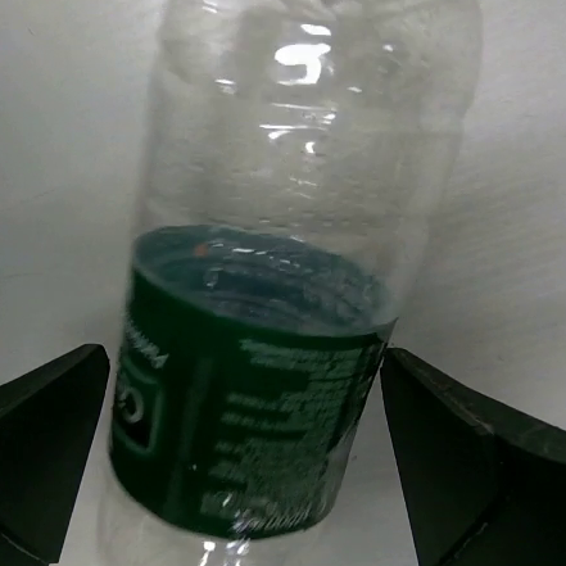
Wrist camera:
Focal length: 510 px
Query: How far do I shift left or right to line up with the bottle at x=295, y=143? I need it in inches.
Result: With respect to the gripper tips, the lateral displacement of the bottle at x=295, y=143 is 0.6 inches to the right.
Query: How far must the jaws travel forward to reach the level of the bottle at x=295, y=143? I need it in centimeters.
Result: The forward offset of the bottle at x=295, y=143 from the gripper's fingertips along the gripper's pointing direction is 3.8 centimeters.
